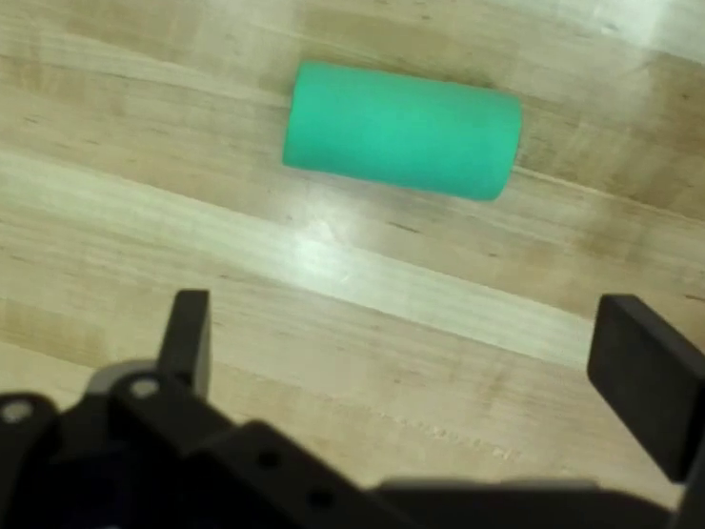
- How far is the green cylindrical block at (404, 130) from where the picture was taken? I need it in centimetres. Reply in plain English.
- Approximately 23 centimeters.
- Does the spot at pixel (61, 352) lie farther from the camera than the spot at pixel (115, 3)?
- Yep.
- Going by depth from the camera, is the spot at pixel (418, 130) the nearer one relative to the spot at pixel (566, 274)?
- Yep.
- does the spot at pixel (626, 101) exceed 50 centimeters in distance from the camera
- Nope.
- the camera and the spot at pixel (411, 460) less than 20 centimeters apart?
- Nope.
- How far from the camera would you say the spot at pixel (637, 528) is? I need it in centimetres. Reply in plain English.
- 9 centimeters.
